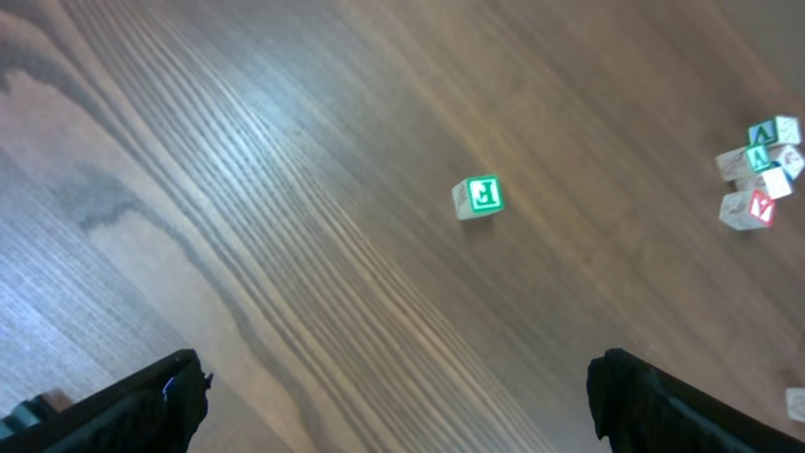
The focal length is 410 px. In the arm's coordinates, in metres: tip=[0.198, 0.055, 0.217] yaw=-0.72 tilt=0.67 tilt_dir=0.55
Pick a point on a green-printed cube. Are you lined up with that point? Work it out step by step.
Green-printed cube: pixel (476, 193)
Going straight down, the gripper lands at: (331, 321)
Error right in the picture ≈ 0.110 m
Error up in the picture ≈ 0.103 m
Picture right, in the arm's axes = (cos(yaw), sin(yaw)) = (cos(-0.72), sin(-0.72)) = (0.752, -0.659)
Picture up, in the arm's axes = (-sin(yaw), cos(yaw)) = (0.659, 0.752)
Move = error right × picture right + error up × picture up = 0.110 × (0.752, -0.659) + 0.103 × (0.659, 0.752) = (0.151, 0.005) m
New position = tip + move = (0.198, 0.055) + (0.151, 0.005) = (0.349, 0.060) m
Length of the move = √(0.151² + 0.005²) = 0.151 m
Lined up (within 0.02 m)? 0.151 ≥ 0.02, so no
